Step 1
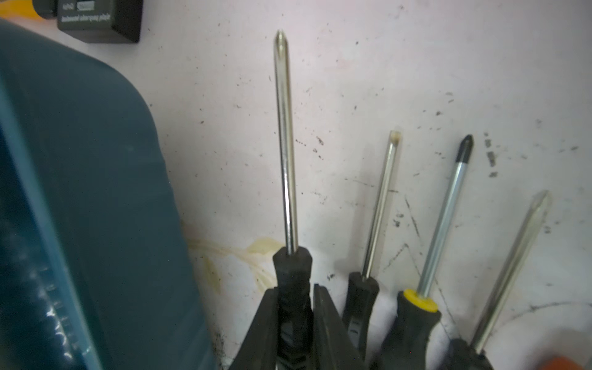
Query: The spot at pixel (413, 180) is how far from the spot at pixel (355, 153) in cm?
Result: 3.2
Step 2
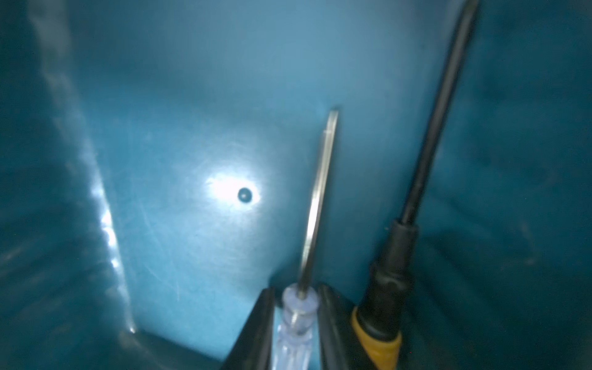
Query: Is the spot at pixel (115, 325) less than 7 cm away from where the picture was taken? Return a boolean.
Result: false
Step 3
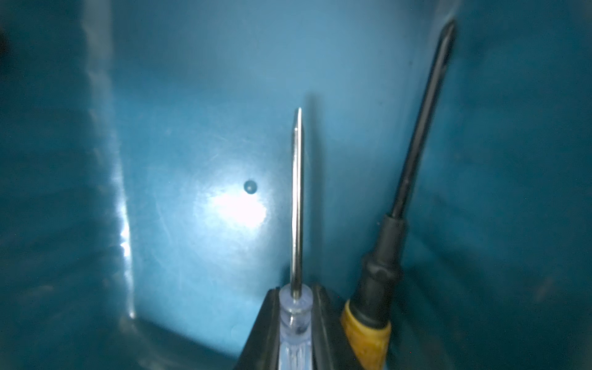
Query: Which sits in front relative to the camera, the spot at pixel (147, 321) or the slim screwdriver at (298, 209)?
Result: slim screwdriver at (298, 209)
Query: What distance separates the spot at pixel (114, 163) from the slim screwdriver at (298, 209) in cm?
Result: 9.0
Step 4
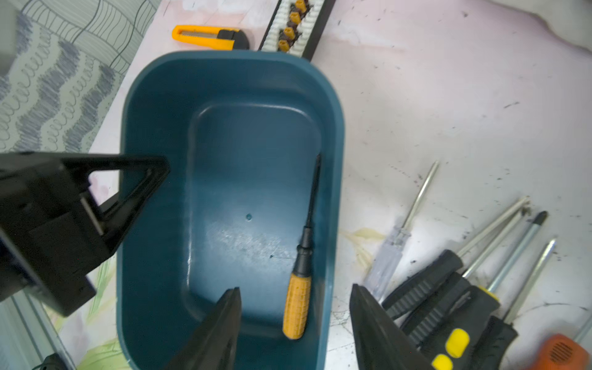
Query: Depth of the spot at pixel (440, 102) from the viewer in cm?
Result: 20.3
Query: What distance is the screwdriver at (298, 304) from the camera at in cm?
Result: 17.2
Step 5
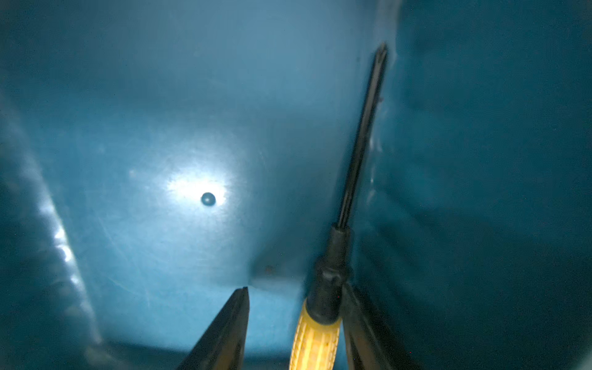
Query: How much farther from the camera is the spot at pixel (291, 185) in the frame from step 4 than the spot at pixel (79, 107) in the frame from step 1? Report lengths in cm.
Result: 12.7
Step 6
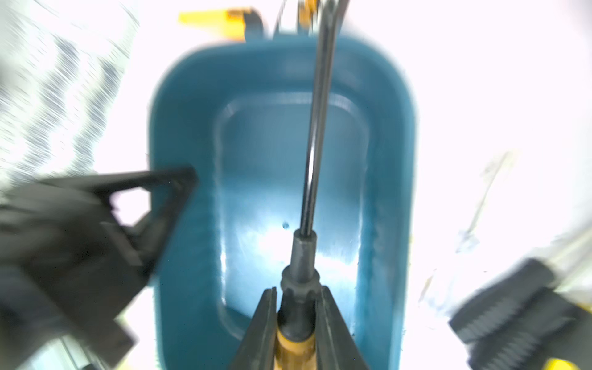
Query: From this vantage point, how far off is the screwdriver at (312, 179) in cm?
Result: 8.3
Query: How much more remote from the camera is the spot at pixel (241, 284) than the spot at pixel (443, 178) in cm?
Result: 3.0
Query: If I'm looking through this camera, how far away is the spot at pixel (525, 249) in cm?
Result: 14.8
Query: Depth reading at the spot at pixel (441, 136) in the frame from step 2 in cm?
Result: 7.1
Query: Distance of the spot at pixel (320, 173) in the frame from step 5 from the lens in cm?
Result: 9.4
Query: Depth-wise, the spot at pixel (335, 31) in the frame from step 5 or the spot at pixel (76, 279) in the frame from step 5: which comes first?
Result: spot at pixel (335, 31) in the frame from step 5
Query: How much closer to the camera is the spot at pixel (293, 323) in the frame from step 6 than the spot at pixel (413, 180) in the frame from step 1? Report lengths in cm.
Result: 3.5
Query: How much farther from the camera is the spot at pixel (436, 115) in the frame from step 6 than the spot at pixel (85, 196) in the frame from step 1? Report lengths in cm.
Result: 10.5
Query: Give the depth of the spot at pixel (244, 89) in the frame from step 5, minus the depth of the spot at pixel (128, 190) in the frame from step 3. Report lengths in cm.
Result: -2.2
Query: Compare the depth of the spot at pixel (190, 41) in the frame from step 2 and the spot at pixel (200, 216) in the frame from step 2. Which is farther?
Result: spot at pixel (200, 216) in the frame from step 2
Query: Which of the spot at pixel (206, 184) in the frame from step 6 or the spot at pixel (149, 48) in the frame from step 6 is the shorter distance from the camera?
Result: spot at pixel (206, 184) in the frame from step 6
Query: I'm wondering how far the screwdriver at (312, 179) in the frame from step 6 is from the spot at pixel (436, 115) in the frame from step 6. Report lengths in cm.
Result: 15.7
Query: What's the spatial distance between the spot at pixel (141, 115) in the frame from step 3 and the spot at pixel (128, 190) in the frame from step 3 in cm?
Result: 3.5
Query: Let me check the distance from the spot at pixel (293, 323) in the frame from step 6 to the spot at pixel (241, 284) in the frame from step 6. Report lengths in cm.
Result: 14.7
